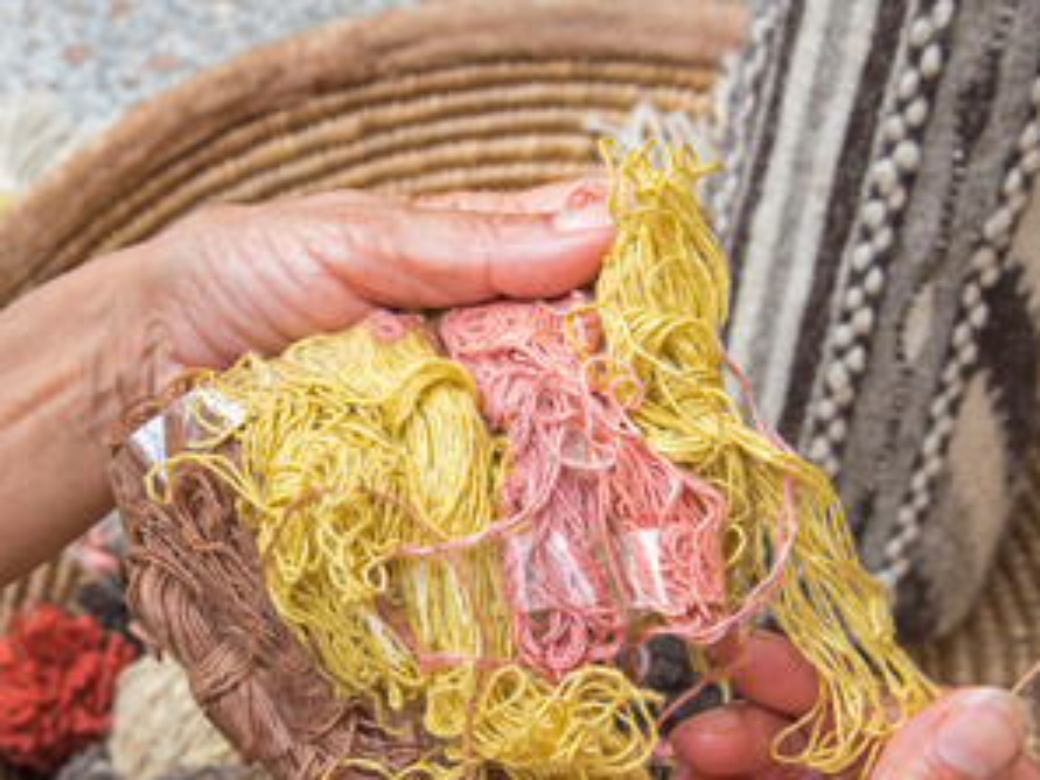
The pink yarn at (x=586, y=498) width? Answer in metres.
roughly 0.043 m
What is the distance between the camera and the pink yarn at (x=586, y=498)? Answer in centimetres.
Maybe 52.3 cm.
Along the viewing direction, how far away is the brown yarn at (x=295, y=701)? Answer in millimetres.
558 mm from the camera.
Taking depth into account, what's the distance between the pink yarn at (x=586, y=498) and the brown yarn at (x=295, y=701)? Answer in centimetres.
9.2 cm
